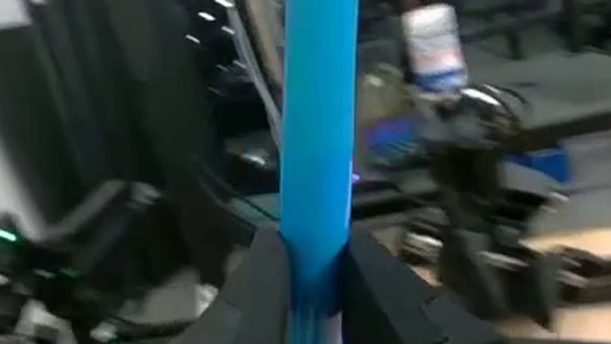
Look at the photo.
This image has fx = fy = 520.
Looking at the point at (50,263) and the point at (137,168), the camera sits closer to the point at (50,263).
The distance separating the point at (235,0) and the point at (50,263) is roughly 3.60 metres.
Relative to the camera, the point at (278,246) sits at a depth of 0.09 metres.
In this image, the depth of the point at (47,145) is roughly 3.14 metres.
